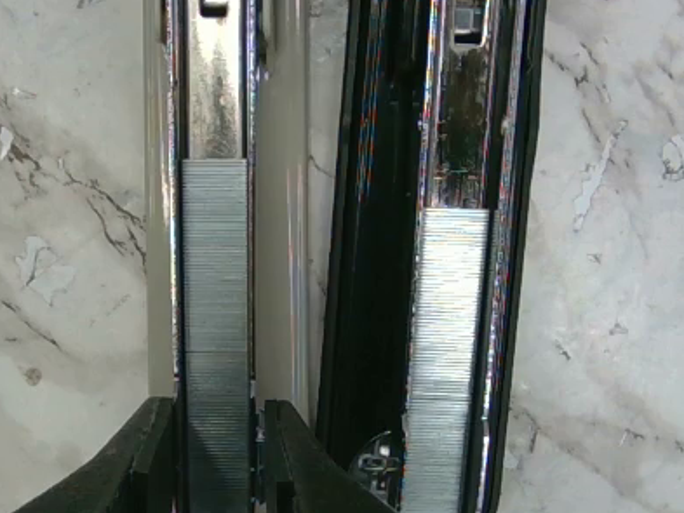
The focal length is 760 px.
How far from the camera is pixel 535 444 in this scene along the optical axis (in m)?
0.175

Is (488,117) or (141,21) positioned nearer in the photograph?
(488,117)

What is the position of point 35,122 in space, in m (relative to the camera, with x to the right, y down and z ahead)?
(-0.067, -0.029, 0.161)

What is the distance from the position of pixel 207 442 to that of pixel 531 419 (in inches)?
2.99

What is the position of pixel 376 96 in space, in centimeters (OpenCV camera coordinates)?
(0.6, -3.0, 14.9)

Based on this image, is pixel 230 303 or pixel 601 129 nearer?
pixel 230 303

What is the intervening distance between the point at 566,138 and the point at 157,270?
0.300 ft

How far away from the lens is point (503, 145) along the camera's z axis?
0.138 metres

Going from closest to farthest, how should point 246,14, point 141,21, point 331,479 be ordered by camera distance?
point 331,479 → point 246,14 → point 141,21

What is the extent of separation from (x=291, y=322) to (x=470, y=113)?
0.192 feet

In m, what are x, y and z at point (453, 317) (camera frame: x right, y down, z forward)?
(0.020, 0.011, 0.141)

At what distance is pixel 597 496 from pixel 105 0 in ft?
0.509

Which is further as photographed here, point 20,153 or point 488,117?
point 20,153

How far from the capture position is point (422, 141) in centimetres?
13.7

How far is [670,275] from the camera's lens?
171mm

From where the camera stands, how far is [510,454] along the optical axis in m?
0.176

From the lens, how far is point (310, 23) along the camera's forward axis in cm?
16.2

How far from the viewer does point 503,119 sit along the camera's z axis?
13.8 cm

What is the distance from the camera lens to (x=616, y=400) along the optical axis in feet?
0.573

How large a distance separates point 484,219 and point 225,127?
0.161ft

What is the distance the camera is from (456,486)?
0.475ft

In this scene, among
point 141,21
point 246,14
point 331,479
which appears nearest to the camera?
point 331,479
